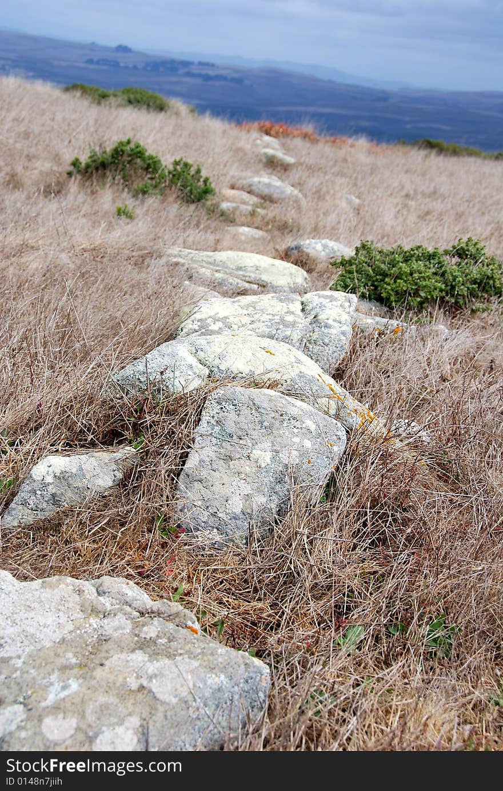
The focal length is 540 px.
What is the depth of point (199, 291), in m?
4.648
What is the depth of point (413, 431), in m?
3.275
